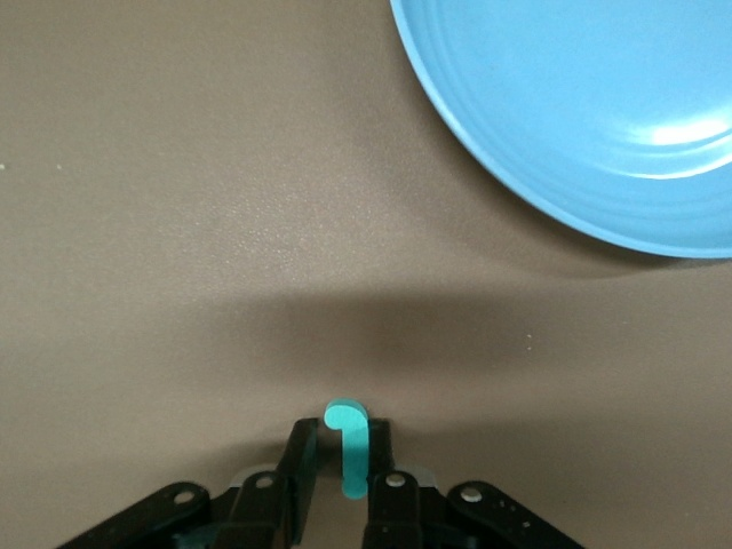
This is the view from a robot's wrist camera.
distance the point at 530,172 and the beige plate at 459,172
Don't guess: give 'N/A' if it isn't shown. N/A
distance camera the point at 477,46 roughly 15.3 cm
The blue plate at 596,114: less than 7 cm from camera? Don't guess: give 'N/A' if it isn't shown. no
Report the depth value at the point at 70,523. roughly 15.5 cm
